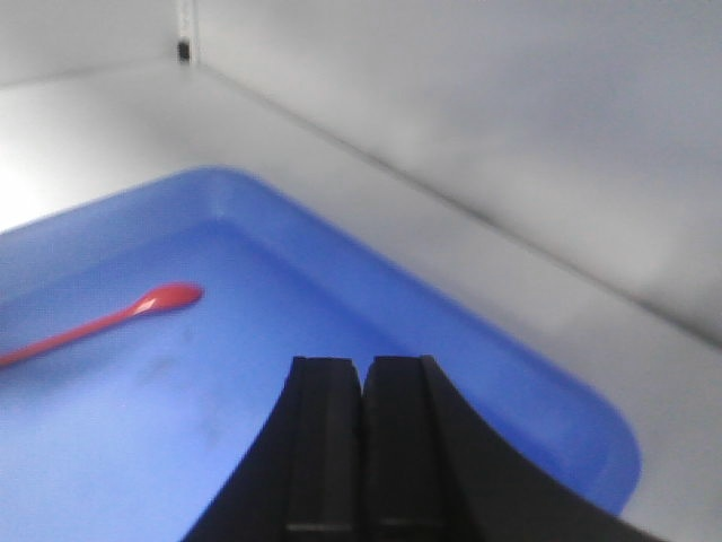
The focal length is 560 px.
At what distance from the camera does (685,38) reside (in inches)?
12.39

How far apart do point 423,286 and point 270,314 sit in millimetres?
91

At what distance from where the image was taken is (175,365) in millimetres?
290

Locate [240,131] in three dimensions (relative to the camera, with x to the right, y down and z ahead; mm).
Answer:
(-113, -114, 524)

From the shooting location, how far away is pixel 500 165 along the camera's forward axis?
423 millimetres

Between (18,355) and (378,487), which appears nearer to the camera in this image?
(378,487)

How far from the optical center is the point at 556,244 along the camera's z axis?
1.361 feet

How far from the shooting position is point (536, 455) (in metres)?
0.275

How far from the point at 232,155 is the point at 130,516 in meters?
0.322

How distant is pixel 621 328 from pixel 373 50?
0.288 metres

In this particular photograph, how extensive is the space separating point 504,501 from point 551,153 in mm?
357

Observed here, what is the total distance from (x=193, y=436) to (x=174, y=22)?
20.49 inches

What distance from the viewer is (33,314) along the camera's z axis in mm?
306

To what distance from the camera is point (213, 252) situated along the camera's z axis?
36.7 cm

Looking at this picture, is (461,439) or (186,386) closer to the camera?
(461,439)

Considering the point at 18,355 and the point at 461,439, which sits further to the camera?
the point at 18,355

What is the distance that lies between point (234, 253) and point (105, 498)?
0.171 m

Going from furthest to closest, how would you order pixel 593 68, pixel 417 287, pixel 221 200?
pixel 221 200
pixel 593 68
pixel 417 287

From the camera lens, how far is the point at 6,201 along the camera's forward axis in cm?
38.8

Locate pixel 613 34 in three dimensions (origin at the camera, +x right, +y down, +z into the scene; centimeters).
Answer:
(15.2, -13.2, 33.9)

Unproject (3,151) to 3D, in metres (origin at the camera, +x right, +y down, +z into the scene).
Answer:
(-0.280, -0.079, 0.440)

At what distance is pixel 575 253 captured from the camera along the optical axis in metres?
0.407

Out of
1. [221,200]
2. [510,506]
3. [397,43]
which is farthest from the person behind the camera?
[397,43]
